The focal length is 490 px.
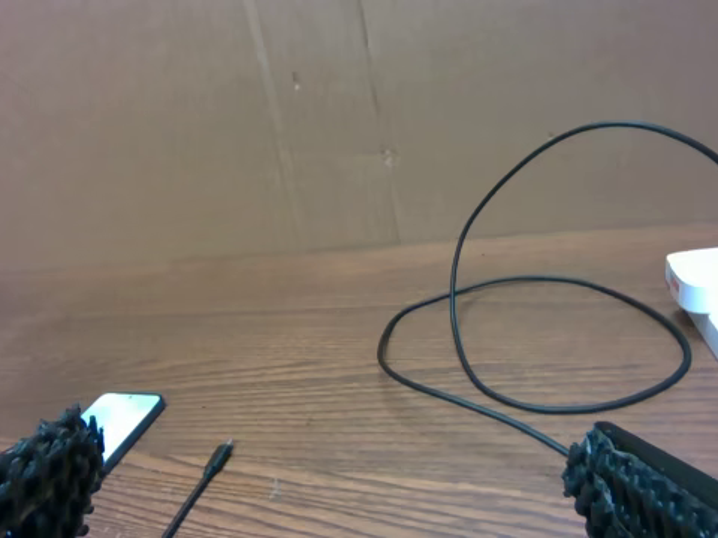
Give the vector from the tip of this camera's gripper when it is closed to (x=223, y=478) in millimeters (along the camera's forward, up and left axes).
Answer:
(246, -115, 94)

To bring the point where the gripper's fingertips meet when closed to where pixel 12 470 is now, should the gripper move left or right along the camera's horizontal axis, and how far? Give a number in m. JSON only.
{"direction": "left", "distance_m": 0.048}

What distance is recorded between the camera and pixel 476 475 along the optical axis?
11.97 inches

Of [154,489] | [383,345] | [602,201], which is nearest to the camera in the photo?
[154,489]

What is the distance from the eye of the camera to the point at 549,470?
29.8cm

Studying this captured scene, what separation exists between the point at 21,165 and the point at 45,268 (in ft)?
0.641

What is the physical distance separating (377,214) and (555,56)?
0.909 feet

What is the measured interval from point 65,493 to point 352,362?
14.27 inches

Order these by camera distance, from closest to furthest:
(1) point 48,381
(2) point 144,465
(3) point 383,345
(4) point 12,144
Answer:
(2) point 144,465
(3) point 383,345
(1) point 48,381
(4) point 12,144

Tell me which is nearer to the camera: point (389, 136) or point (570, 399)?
point (570, 399)

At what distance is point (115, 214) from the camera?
2.558ft

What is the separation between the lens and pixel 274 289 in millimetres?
608

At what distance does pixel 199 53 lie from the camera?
627 mm

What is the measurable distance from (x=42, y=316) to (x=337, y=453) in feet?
1.846

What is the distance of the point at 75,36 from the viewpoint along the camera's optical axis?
0.665m

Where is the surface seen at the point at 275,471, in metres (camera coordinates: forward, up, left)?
(0.339, -0.142, 0.058)

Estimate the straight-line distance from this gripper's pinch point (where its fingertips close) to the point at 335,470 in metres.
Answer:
0.257

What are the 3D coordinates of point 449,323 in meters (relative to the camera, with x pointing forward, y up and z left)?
(0.464, -0.052, -0.086)

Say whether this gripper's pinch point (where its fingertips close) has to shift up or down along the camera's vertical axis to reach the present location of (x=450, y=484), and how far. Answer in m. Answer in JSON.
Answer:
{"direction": "down", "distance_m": 0.100}

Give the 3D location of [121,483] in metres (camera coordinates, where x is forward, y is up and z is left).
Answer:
(0.356, -0.160, 0.176)

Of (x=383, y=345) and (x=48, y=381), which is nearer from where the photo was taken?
(x=383, y=345)

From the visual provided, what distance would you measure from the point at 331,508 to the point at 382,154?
435mm

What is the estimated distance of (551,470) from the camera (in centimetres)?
29.7

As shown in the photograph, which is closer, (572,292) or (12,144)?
(572,292)

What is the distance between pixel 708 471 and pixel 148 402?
1.367 ft

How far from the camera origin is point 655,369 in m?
0.355

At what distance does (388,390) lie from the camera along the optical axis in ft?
1.291
